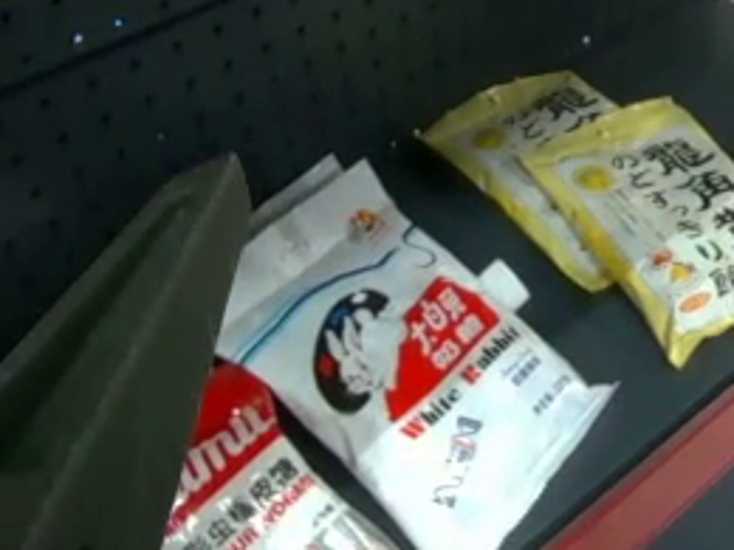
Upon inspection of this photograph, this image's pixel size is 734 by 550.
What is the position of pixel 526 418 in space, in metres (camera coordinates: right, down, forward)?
(0.085, 0.076, 0.488)

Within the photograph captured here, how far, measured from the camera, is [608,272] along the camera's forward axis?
55.9 centimetres

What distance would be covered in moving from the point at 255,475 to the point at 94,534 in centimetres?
38.0

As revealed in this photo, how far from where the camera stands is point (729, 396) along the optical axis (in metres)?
0.51

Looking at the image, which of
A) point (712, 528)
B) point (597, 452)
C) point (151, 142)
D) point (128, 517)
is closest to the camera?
point (128, 517)

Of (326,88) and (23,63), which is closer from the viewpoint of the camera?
(23,63)

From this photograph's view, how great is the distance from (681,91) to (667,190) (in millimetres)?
128

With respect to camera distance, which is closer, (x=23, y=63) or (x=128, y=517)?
(x=128, y=517)

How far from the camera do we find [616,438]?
1.618 ft

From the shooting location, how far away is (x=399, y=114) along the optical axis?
2.141 feet

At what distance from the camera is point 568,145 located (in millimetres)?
613

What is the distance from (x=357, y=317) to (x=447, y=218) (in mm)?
131

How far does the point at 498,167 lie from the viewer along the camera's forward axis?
615 millimetres

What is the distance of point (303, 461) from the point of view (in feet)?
1.61

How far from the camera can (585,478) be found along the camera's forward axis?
0.48m

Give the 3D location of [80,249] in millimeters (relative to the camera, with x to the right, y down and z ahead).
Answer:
(-160, -15, 581)

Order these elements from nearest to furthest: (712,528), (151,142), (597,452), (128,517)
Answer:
(128,517) < (597,452) < (151,142) < (712,528)

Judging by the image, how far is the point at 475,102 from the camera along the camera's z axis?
2.205ft

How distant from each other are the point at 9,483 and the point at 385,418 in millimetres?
400

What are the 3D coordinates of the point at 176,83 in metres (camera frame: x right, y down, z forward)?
(-0.104, -0.109, 0.559)

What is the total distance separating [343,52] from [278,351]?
208 mm

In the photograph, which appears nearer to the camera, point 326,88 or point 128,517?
point 128,517

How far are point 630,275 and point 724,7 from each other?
325mm
